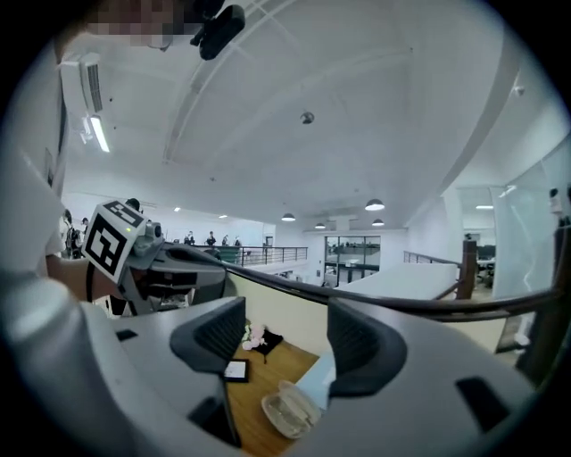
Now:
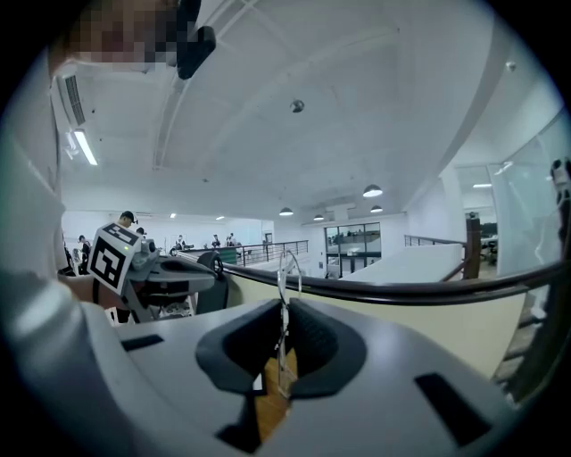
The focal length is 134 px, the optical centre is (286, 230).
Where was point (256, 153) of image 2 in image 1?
[265, 158]
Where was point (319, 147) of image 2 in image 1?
[327, 158]
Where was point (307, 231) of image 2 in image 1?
[307, 238]
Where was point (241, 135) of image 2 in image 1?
[252, 139]
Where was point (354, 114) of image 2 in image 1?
[363, 129]
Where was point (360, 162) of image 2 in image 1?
[366, 175]
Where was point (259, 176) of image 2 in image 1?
[265, 180]
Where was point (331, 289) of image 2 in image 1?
[317, 295]
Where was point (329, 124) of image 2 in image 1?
[338, 136]
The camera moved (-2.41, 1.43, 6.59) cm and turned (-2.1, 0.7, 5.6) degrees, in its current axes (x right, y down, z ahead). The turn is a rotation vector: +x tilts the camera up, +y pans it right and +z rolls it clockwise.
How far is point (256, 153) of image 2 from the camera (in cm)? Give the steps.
Match in image 1: (265, 158)
Lens distortion: too large to triangulate
Estimated depth: about 332.7 cm
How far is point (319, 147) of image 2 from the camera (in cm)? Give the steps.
Match in image 1: (327, 158)
Lens distortion: too large to triangulate
Estimated depth: about 316.3 cm
